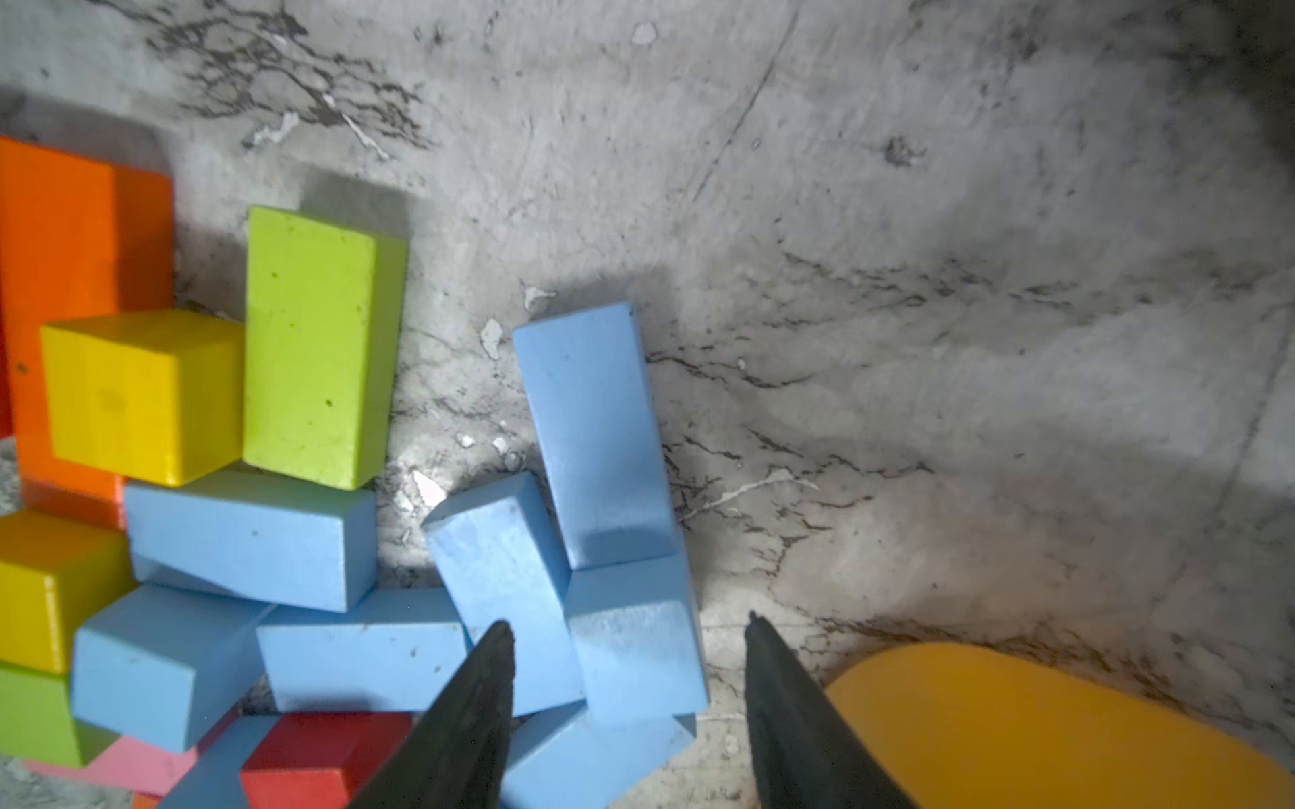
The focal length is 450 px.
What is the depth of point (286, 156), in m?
0.114
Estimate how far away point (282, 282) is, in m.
0.105
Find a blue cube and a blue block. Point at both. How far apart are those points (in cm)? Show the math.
Blue cube: pixel (375, 658), depth ≈ 12.9 cm
Blue block: pixel (164, 652), depth ≈ 11.5 cm
Difference in the image plane ≈ 4.6 cm
Depth difference = 12.9 − 11.5 = 1.4 cm
Straight-line distance = √(difference in the image plane² + depth difference²) = √(4.6² + 1.4²) = 4.8 cm
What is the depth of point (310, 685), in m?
0.132
